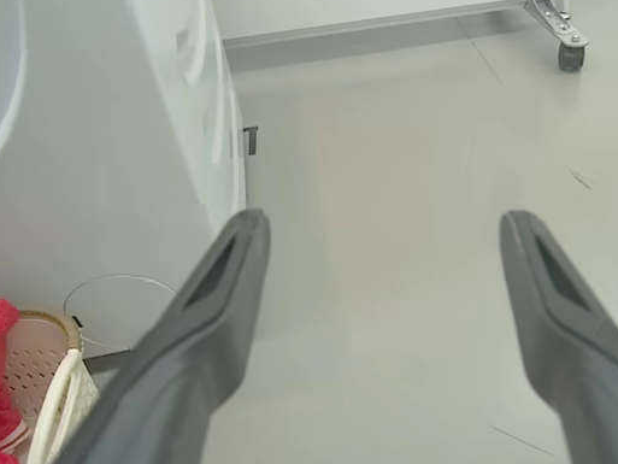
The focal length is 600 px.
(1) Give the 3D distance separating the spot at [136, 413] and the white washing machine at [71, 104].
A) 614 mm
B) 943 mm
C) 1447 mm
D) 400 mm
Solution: D
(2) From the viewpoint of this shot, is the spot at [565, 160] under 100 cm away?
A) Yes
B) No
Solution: A
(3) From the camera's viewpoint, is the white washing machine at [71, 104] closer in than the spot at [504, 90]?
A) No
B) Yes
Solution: B
